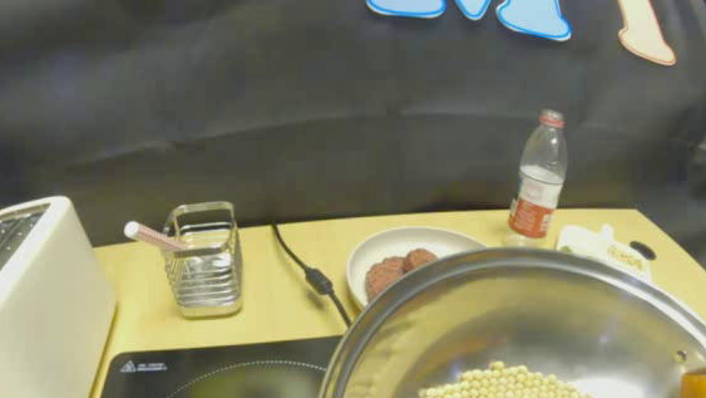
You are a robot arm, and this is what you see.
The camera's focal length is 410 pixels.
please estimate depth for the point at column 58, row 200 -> 14.1 inches
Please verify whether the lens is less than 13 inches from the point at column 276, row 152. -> No
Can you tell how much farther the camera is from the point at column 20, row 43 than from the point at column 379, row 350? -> 7.3 inches
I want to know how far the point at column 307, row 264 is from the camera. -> 20.8 inches
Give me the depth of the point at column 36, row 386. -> 8.5 inches
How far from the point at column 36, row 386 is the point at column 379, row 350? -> 11.2 inches
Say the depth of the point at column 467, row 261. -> 9.3 inches
